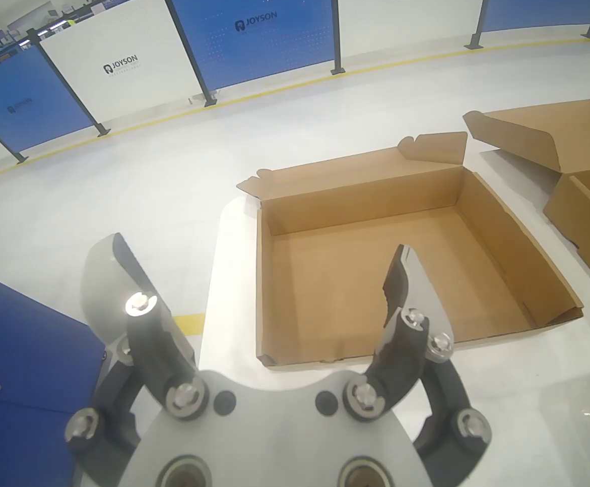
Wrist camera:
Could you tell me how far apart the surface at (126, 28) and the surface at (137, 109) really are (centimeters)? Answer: 84.3
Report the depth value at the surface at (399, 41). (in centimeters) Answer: 243.3
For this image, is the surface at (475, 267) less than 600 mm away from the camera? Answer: Yes.
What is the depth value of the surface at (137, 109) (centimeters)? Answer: 268.1
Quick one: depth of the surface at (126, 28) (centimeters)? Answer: 202.9
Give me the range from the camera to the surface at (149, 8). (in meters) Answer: 1.937
